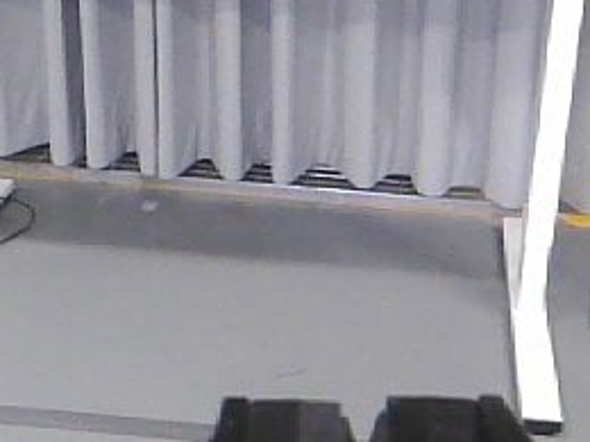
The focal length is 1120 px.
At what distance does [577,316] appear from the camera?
1.950 metres

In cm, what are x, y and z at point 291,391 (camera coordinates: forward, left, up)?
(165.9, 0.4, -25.0)

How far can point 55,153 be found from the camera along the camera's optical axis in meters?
2.361

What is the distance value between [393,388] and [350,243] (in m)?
0.477

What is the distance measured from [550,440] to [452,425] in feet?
5.179

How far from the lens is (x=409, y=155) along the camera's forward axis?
91.21 inches

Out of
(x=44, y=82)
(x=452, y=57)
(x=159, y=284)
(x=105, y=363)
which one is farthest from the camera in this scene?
(x=44, y=82)

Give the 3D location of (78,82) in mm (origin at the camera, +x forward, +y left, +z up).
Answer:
(2304, 440, 283)

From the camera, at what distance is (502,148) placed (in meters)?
2.234

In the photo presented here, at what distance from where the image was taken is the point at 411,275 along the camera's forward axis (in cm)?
206.2

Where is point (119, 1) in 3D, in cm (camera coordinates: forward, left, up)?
(221.1, 34.4, 43.3)

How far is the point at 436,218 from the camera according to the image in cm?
227.2

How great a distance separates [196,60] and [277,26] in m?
0.197

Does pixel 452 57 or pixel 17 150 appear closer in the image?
pixel 452 57

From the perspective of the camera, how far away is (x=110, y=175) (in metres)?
2.373

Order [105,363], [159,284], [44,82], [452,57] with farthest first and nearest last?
1. [44,82]
2. [452,57]
3. [159,284]
4. [105,363]

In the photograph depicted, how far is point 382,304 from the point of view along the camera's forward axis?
1.961 meters

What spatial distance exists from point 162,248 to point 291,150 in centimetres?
35.3

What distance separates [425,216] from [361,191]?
14.3cm

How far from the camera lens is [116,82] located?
229.7cm

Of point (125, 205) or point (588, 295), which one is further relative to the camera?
point (125, 205)

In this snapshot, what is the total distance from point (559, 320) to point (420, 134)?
519 mm

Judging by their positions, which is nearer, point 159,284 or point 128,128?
point 159,284
